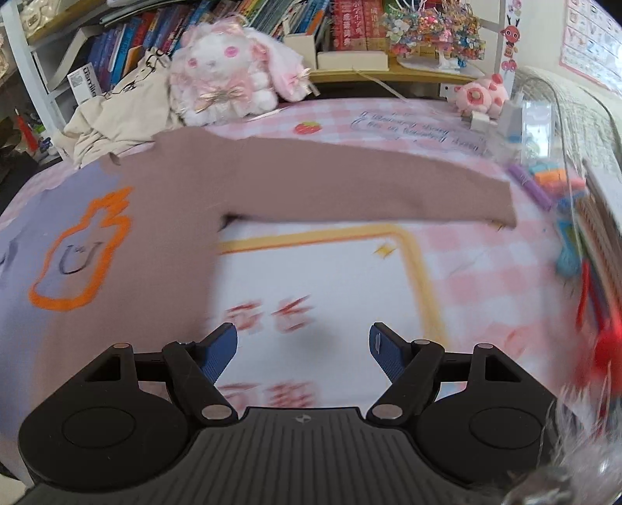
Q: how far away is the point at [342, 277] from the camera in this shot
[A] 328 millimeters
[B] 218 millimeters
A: B
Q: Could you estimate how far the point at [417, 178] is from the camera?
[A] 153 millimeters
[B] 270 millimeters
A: B
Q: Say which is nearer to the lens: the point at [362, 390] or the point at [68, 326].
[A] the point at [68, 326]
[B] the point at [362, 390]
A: B
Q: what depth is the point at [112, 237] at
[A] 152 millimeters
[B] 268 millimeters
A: B
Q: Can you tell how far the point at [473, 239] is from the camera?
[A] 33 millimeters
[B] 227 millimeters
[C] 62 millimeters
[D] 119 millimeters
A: B
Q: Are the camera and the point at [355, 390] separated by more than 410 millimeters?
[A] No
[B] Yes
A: A
